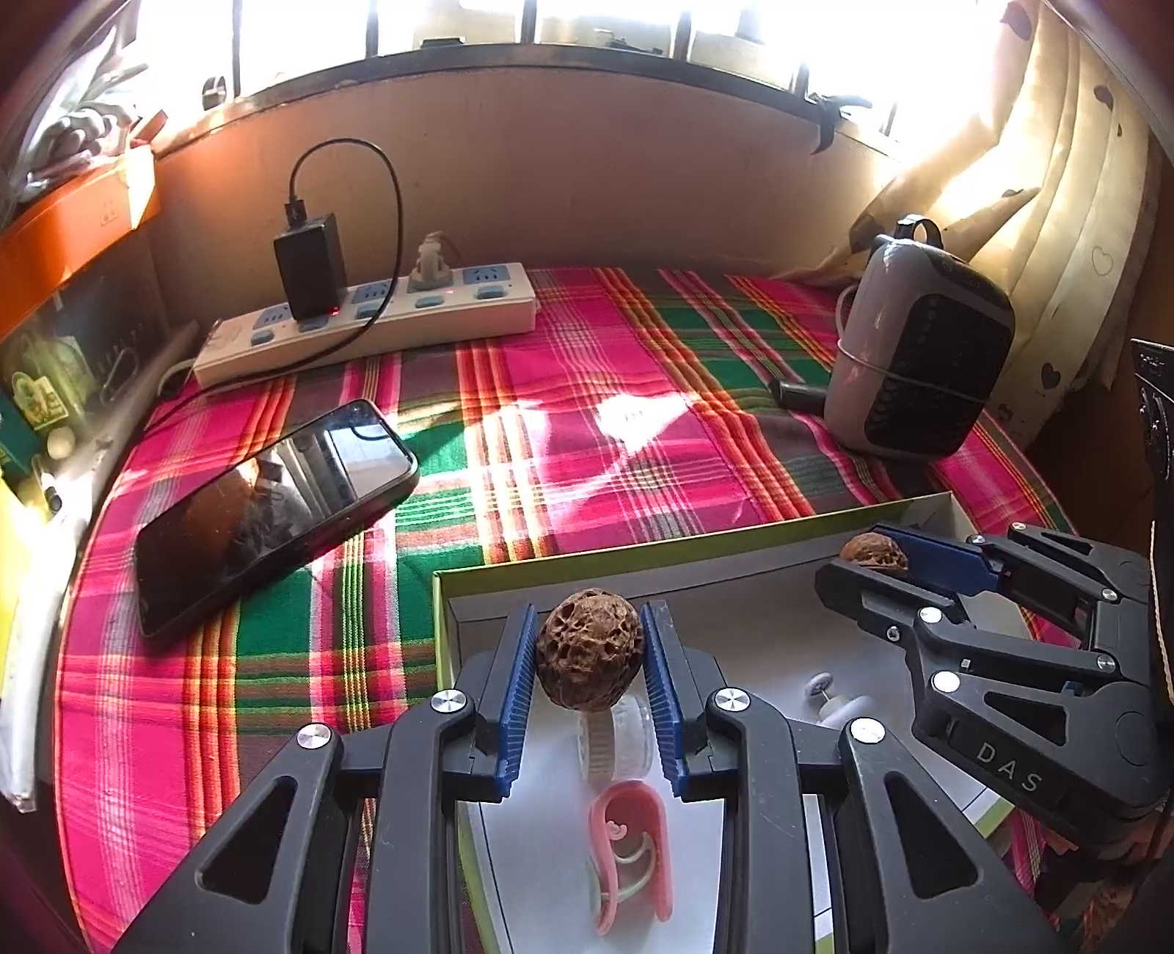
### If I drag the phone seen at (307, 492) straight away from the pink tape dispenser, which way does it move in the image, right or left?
left

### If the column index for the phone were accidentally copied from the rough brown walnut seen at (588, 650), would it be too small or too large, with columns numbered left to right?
too large

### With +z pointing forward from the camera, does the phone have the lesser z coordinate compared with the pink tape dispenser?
no

